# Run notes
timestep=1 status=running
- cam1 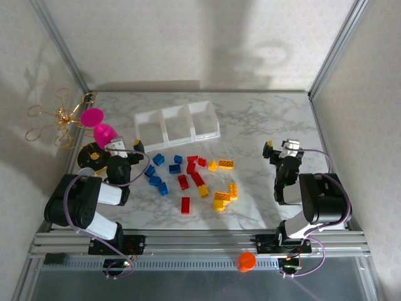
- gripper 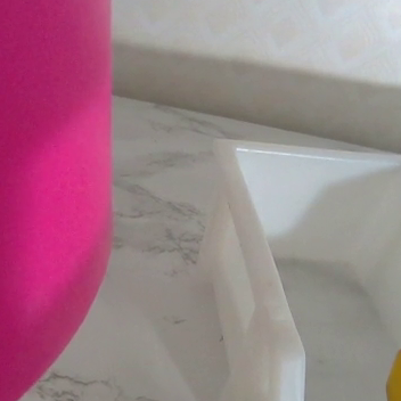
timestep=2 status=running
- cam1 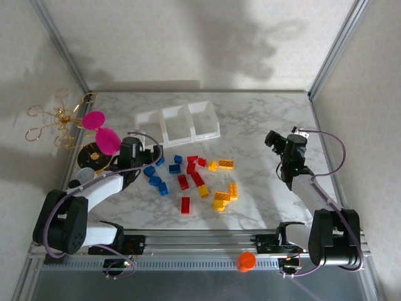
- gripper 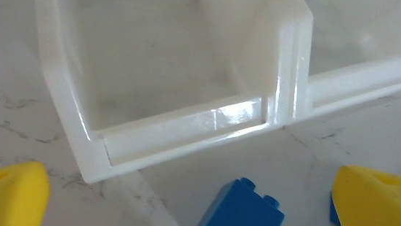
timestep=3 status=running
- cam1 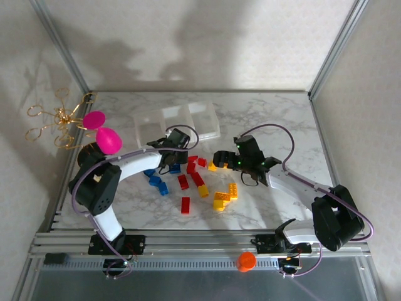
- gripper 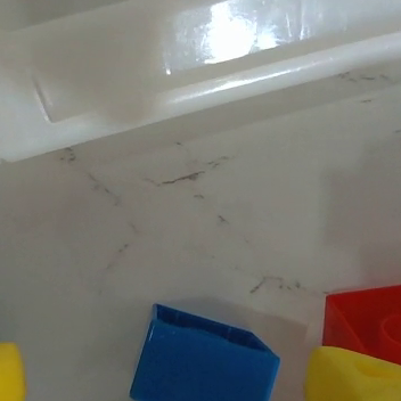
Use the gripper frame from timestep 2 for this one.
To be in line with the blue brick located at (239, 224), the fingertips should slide 1 inch to the right.
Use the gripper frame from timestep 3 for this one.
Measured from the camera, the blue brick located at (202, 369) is 4 inches away.
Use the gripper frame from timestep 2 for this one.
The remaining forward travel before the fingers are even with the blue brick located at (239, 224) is 1 inch.
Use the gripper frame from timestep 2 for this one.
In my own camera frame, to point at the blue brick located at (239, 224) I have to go down.
